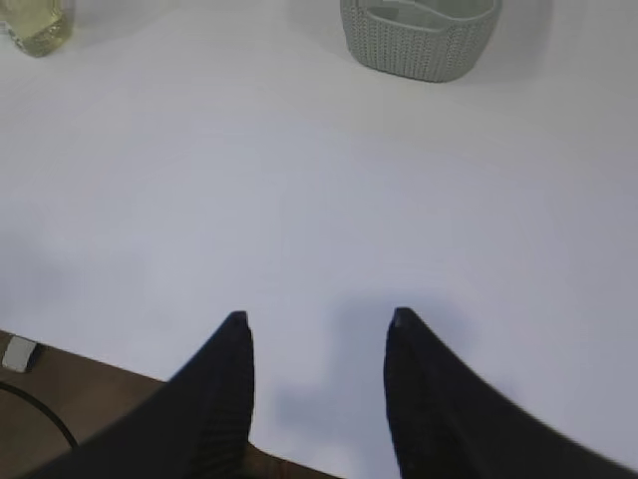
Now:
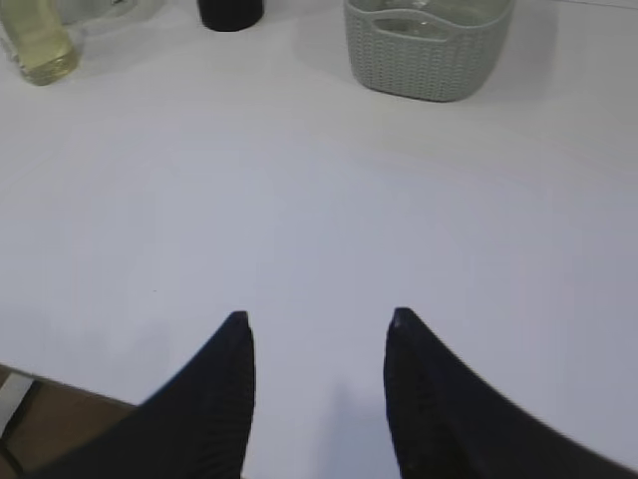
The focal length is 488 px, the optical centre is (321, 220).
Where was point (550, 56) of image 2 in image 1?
[544, 33]
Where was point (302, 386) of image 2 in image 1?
[298, 366]
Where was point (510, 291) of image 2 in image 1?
[484, 281]
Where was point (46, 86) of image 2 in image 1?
[42, 57]
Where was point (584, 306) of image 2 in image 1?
[548, 296]
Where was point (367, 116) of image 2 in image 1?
[361, 97]
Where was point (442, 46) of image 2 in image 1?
[435, 35]
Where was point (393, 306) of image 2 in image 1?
[379, 294]
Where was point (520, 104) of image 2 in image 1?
[510, 87]
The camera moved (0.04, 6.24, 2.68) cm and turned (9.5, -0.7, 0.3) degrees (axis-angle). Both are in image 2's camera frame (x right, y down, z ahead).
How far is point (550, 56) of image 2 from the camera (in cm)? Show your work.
In image 1: (544, 33)
Lens distortion: small
Corrected for the turn = (544, 33) rotated by (-9.5, 0.7, -0.3) degrees = (540, 119)
Shift in y = 119 - 56 = 63 px
Pixels from centre = 119 - 220 = -101 px
Depth = (focal length * move down - pixels from centre * move ahead) / shift = (488 * 6.24 - (-101) * 2.68) / 63 = (3045.12 - (-270.68)) / 63 = 3315.8 / 63 = 52.6 cm
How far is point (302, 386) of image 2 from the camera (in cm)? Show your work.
In image 1: (298, 366)
Lens distortion: small
Corrected for the turn = (298, 366) rotated by (-9.5, 0.7, -0.3) degrees = (304, 460)
Shift in y = 460 - 386 = 74 px
Pixels from centre = 460 - 220 = 240 px
Depth = (focal length * move down - pixels from centre * move ahead) / shift = (488 * 6.24 - 240 * 2.68) / 74 = (3045.12 - 643.2) / 74 = 2401.92 / 74 = 32.5 cm
